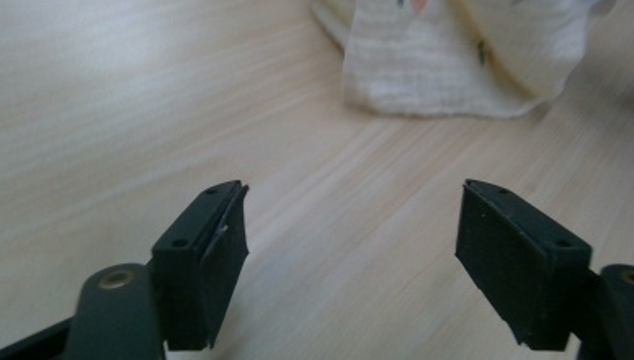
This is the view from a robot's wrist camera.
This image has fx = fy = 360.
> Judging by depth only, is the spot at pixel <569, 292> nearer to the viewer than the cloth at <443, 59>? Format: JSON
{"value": true}
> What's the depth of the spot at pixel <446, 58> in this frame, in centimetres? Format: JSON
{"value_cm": 21.5}
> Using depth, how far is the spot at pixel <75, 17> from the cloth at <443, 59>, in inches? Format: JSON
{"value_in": 8.2}
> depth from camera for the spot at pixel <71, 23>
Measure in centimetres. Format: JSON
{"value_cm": 18.4}
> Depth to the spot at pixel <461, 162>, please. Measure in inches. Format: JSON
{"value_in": 7.5}
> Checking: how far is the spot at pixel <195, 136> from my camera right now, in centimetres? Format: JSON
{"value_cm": 16.2}
